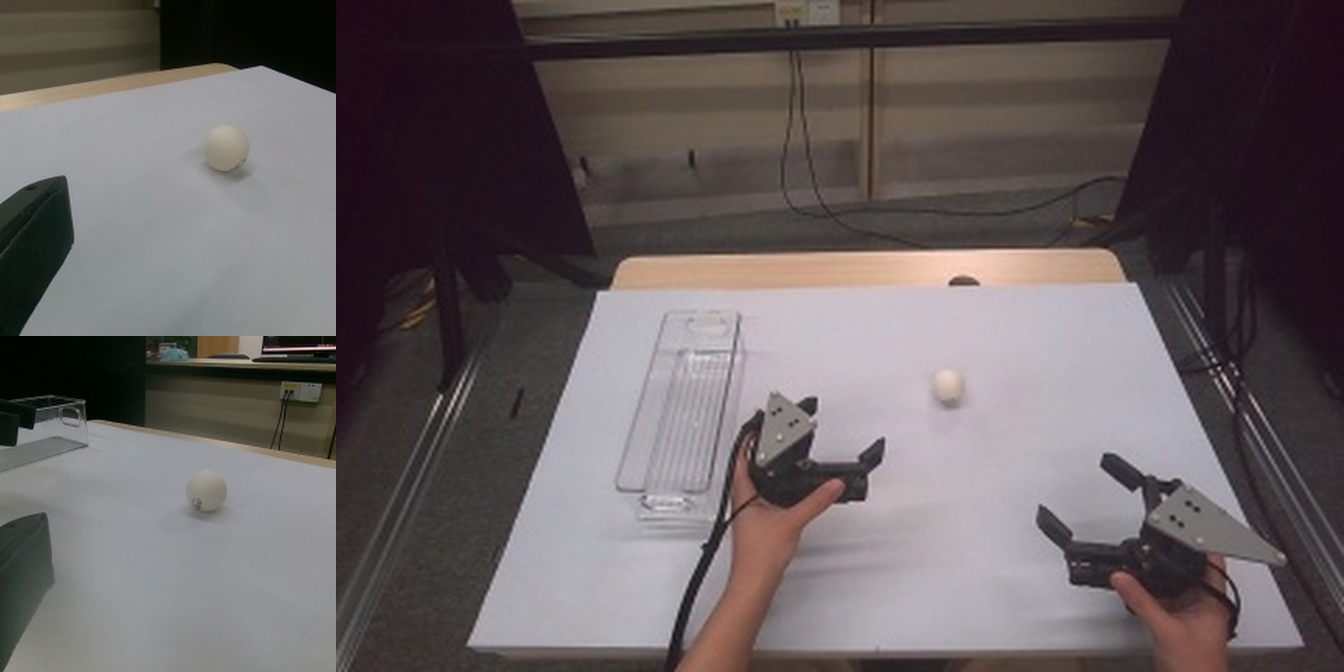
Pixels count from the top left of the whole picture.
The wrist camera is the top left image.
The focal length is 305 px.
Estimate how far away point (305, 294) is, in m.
0.175
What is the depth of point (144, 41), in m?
1.573
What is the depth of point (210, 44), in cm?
129.1
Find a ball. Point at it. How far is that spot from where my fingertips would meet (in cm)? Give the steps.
Where the fingertips would meet: pixel (209, 188), depth ~ 11.4 cm
Ball: pixel (225, 147), depth ~ 24.5 cm
Forward = object depth - fingertip depth = 24.5 - 11.4 = 13.1 cm
Right of the fingertips ~ 2.5 cm
Down from the fingertips ~ -2.4 cm
Total distance = sqrt(forward**2 + right**2 + down**2) = sqrt(13.1**2 + 2.5**2 + (-2.4)**2) = 13.6 cm
